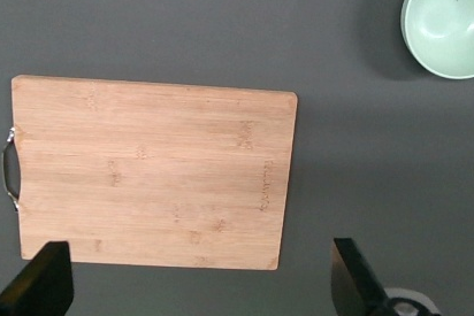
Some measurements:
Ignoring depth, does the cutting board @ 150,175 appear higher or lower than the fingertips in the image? Higher.
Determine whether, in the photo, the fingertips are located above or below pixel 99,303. Above.
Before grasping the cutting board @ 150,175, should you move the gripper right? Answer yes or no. No.
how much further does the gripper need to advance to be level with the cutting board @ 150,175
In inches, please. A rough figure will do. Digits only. 15
